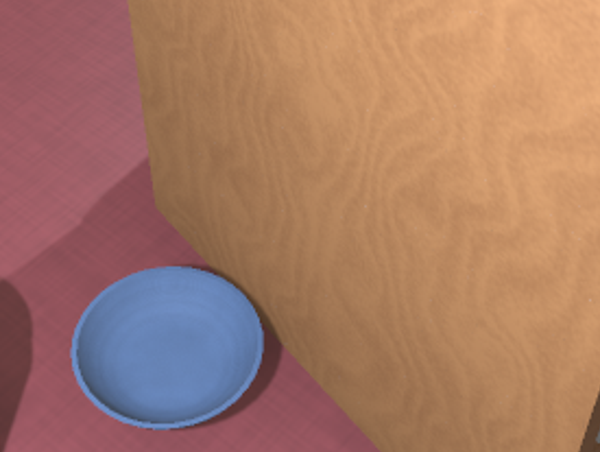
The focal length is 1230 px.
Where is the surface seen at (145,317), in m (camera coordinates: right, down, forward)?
(-0.088, 0.052, 0.704)

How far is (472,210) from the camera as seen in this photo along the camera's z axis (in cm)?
46.3

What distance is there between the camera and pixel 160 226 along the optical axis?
2.475 feet

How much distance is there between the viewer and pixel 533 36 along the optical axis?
0.382 meters

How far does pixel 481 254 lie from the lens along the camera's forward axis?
0.473 m

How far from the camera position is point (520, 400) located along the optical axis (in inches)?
19.94

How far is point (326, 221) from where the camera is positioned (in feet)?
1.874

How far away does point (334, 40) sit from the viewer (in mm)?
481

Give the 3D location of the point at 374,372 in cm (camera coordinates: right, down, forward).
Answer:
(3.6, 7.2, 61.3)

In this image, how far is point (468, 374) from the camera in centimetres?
53.2

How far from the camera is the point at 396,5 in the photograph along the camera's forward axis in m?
0.434

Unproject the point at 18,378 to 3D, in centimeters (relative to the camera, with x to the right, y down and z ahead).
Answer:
(-15.7, 8.5, 68.5)
